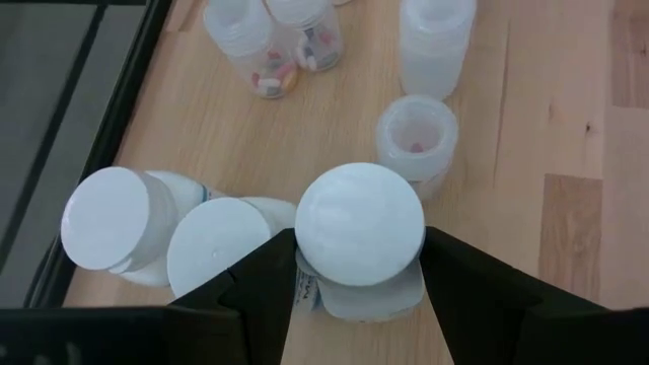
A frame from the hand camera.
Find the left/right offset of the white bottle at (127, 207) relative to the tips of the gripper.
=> 8.4 centimetres to the left.
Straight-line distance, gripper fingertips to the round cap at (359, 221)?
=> 1.4 centimetres.
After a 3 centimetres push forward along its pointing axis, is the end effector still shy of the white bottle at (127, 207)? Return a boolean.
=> False
